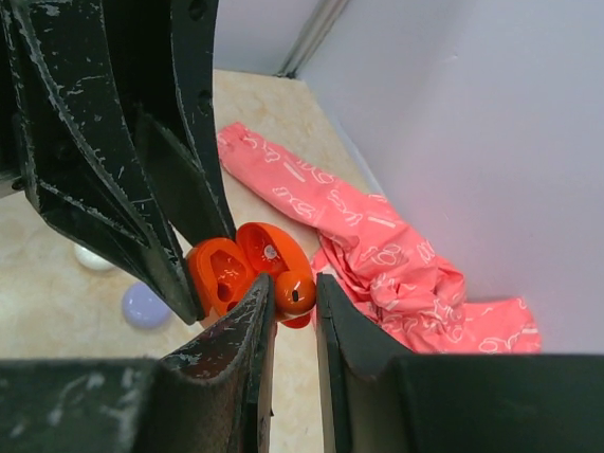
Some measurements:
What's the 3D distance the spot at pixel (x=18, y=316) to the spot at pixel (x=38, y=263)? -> approximately 5.7 cm
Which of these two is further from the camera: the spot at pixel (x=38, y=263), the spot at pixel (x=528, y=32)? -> the spot at pixel (x=528, y=32)
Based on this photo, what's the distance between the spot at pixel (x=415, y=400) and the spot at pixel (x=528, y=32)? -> approximately 67.4 cm
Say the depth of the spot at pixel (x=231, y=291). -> approximately 16.0 cm
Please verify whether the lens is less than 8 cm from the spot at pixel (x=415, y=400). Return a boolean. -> true
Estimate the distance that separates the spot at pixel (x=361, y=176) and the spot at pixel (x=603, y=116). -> approximately 38.9 cm
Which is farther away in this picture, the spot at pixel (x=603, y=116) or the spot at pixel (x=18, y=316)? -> the spot at pixel (x=603, y=116)
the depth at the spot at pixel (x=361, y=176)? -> approximately 78.8 cm
